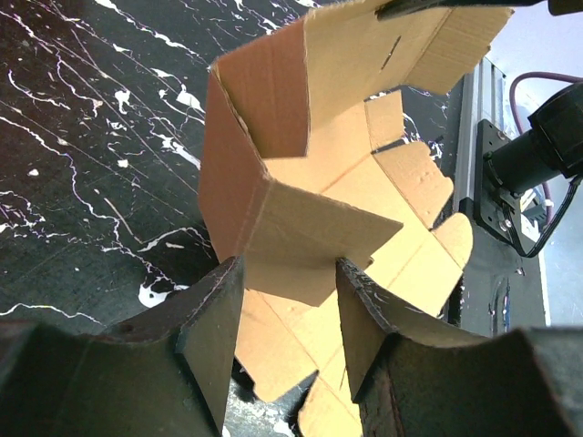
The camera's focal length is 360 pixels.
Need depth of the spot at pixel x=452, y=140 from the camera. 45.3 cm
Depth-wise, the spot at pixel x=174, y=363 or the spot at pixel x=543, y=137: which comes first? the spot at pixel x=174, y=363
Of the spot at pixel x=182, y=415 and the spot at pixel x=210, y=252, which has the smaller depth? the spot at pixel x=182, y=415
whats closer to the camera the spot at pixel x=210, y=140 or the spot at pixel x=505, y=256 the spot at pixel x=210, y=140
